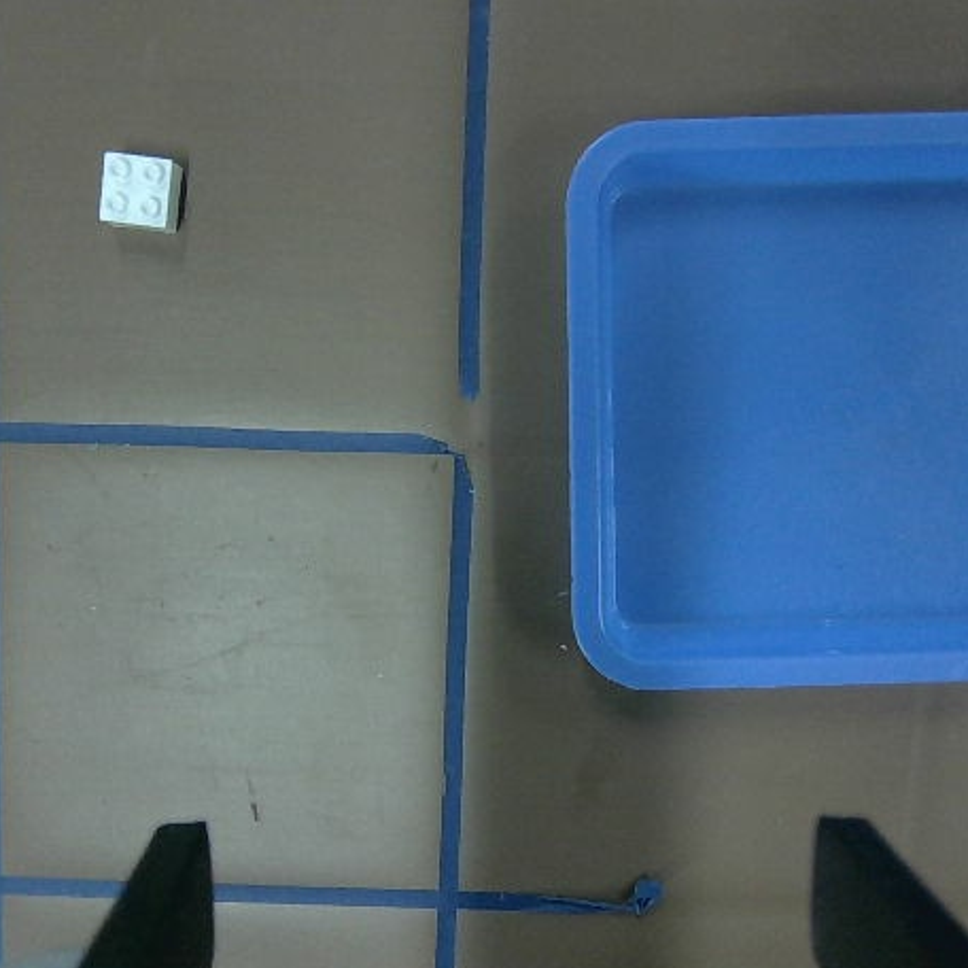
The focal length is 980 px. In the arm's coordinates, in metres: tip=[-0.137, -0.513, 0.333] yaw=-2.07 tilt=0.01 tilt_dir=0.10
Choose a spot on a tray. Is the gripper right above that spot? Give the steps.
Tray: pixel (843, 319)
Where the gripper would land: (469, 524)
Offset right in the image ≈ 0.186 m
Offset up in the image ≈ 0.100 m
Image right, in the arm's axes = (cos(yaw), sin(yaw)) = (cos(-2.07), sin(-2.07)) = (-0.479, -0.878)
Image up, in the arm's axes = (-sin(yaw), cos(yaw)) = (0.878, -0.479)
Move = offset right × image right + offset up × image up = 0.186 × (-0.479, -0.878) + 0.100 × (0.878, -0.479) = (-0.001, -0.211) m
Target = tip + move = (-0.137, -0.513) + (-0.001, -0.211) = (-0.138, -0.724) m
Length of the move = √((-0.001)² + (-0.211)²) = 0.211 m
Lined up (within 0.02 m)? 0.211 ≥ 0.02, so no
